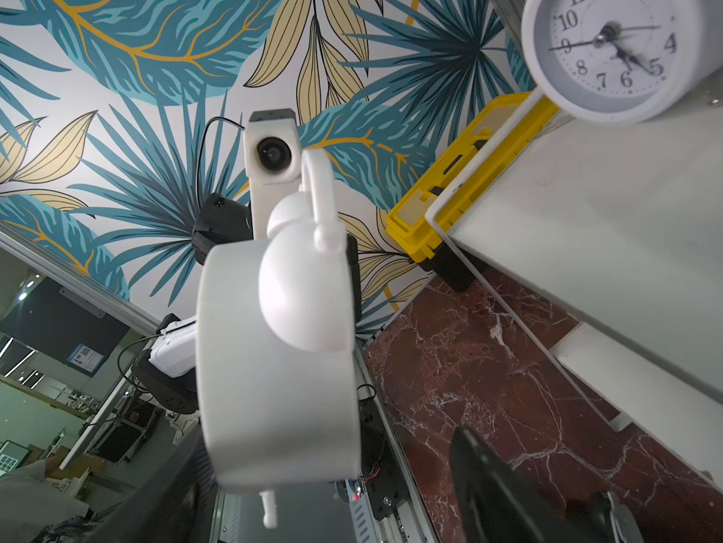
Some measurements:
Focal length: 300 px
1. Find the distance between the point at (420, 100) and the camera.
Approximately 0.681 metres.
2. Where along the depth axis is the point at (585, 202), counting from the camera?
Close to 0.170 metres.
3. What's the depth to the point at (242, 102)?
The depth is 0.581 metres.
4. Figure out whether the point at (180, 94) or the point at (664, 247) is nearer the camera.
The point at (664, 247) is closer.
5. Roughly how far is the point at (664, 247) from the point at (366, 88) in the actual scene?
I'd say 0.625 metres.
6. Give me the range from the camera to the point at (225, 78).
I'd estimate 0.559 metres.
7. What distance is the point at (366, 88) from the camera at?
0.641 metres from the camera.
